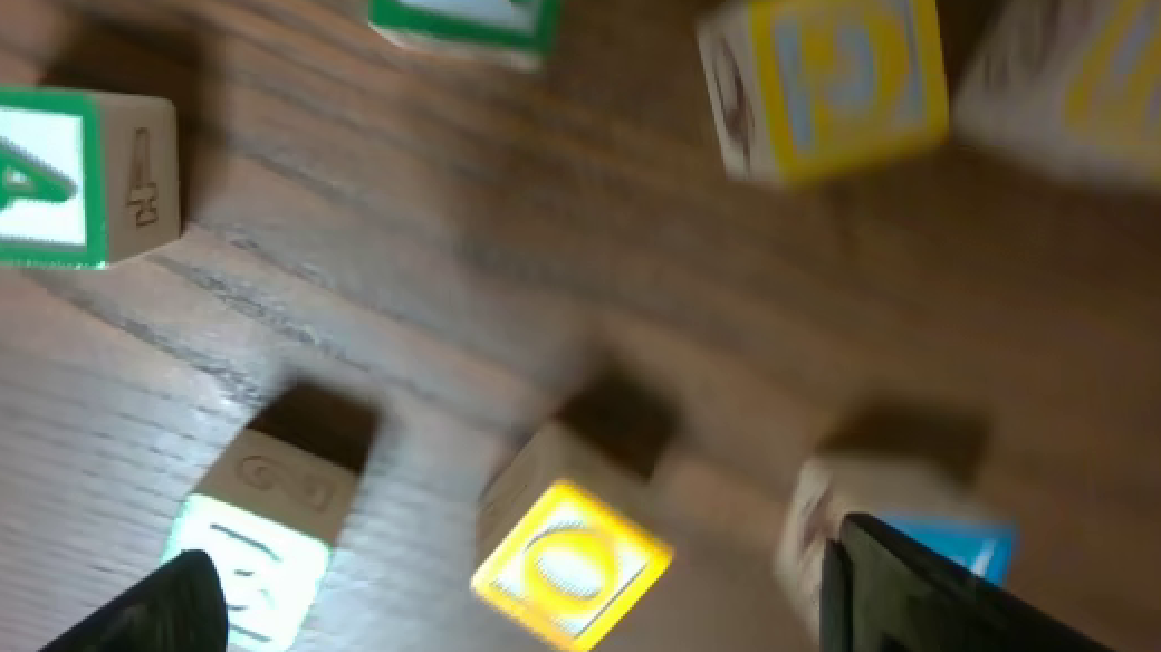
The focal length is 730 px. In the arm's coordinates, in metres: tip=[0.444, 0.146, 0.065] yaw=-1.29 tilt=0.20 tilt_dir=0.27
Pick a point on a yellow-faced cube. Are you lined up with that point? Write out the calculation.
Yellow-faced cube: pixel (572, 563)
Where the gripper would land: (505, 408)
Error right in the image ≈ 0.014 m
Error up in the image ≈ -0.022 m
Image right, in the arm's axes = (cos(yaw), sin(yaw)) = (cos(-1.29), sin(-1.29)) = (0.277, -0.961)
Image up, in the arm's axes = (-sin(yaw), cos(yaw)) = (0.961, 0.277)
Move = error right · image right + error up · image up = 0.014 · (0.277, -0.961) + (-0.022) · (0.961, 0.277) = (-0.017, -0.020) m
Target = tip + move = (0.444, 0.146) + (-0.017, -0.020) = (0.427, 0.126) m
Length of the move = √((-0.017)² + (-0.020)²) = 0.026 m
Lined up (within 0.02 m)? 0.026 ≥ 0.02, so no
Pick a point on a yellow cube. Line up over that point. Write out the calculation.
Yellow cube: pixel (1095, 85)
Where the gripper would land: (505, 408)
Error right in the image ≈ 0.098 m
Error up in the image ≈ 0.068 m
Image right, in the arm's axes = (cos(yaw), sin(yaw)) = (cos(-1.29), sin(-1.29)) = (0.277, -0.961)
Image up, in the arm's axes = (-sin(yaw), cos(yaw)) = (0.961, 0.277)
Move = error right · image right + error up · image up = 0.098 · (0.277, -0.961) + 0.068 · (0.961, 0.277) = (0.092, -0.075) m
Target = tip + move = (0.444, 0.146) + (0.092, -0.075) = (0.536, 0.071) m
Length of the move = √(0.092² + (-0.075)²) = 0.119 m
Lined up to begin with (within 0.02 m)? 0.119 ≥ 0.02, so no
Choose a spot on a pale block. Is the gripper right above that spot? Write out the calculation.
Pale block: pixel (52, 161)
Where the gripper would land: (505, 408)
Error right in the image ≈ -0.076 m
Error up in the image ≈ 0.055 m
Image right, in the arm's axes = (cos(yaw), sin(yaw)) = (cos(-1.29), sin(-1.29)) = (0.277, -0.961)
Image up, in the arm's axes = (-sin(yaw), cos(yaw)) = (0.961, 0.277)
Move = error right · image right + error up · image up = -0.076 · (0.277, -0.961) + 0.055 · (0.961, 0.277) = (0.032, 0.088) m
Target = tip + move = (0.444, 0.146) + (0.032, 0.088) = (0.476, 0.234) m
Length of the move = √(0.032² + 0.088²) = 0.094 m
Lined up (within 0.02 m)? 0.094 ≥ 0.02, so no
